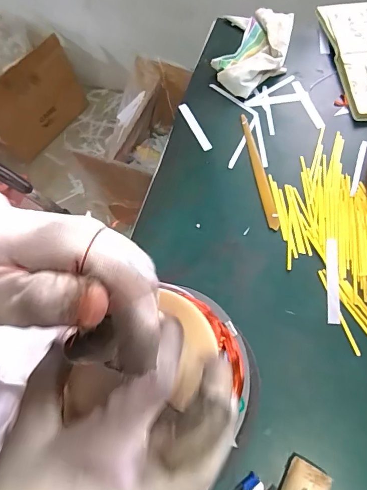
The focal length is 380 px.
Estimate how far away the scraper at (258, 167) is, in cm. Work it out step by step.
Opposite edges: (242, 114), (276, 231)
Actual span ≈ 18.7 cm
Span in pixels = √((276 - 242)² + (231 - 114)²) = 122 px
Distance from the camera = focal length × actual span / span in pixels = 380 × 18.7 / 122 = 58.2 cm
